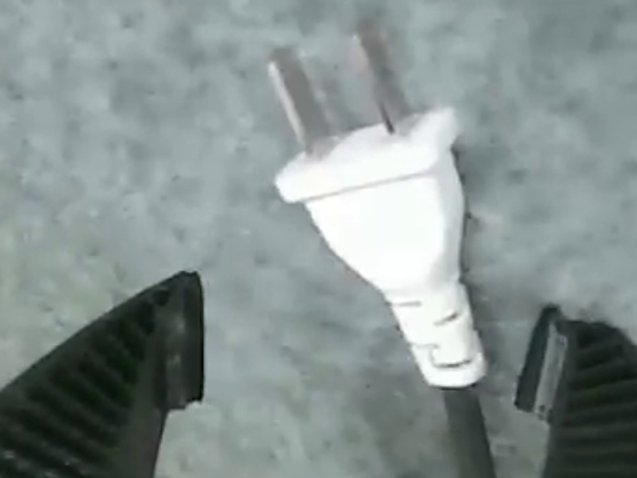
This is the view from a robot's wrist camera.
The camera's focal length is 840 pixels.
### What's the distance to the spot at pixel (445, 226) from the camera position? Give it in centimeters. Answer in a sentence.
The estimated depth of the spot at pixel (445, 226) from the camera is 11.7cm.

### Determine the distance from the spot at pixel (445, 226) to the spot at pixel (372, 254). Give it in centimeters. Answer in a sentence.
The spot at pixel (445, 226) and the spot at pixel (372, 254) sit about 1.2cm from each other.

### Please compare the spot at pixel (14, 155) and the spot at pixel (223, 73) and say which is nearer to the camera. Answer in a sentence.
Between the spot at pixel (223, 73) and the spot at pixel (14, 155), the nearer to the camera turns out to be the spot at pixel (223, 73).

